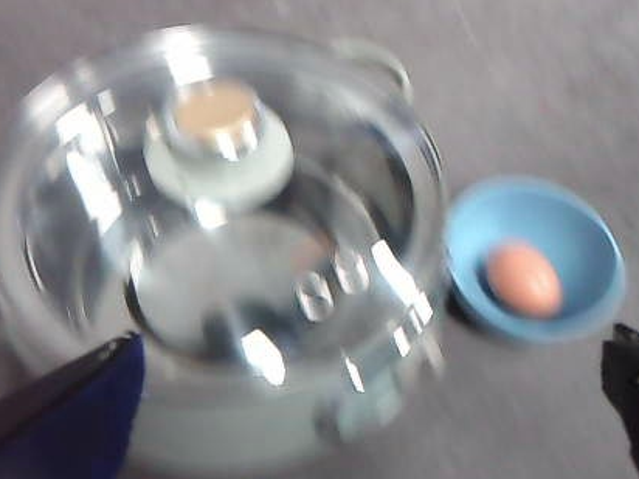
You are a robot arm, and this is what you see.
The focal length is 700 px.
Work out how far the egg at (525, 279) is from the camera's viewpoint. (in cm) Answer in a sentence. The distance from the camera to the egg at (525, 279) is 47.4 cm.
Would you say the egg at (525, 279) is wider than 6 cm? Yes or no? no
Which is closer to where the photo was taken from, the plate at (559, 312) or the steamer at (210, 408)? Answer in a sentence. In the comparison between the plate at (559, 312) and the steamer at (210, 408), the closer to the camera is the steamer.
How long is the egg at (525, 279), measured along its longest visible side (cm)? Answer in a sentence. Judging from the image, the egg at (525, 279) is about 6.1 cm long.
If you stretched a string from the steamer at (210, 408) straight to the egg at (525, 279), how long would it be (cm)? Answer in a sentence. Taking depth into account, the steamer at (210, 408) and the egg at (525, 279) are 24.2 cm apart.
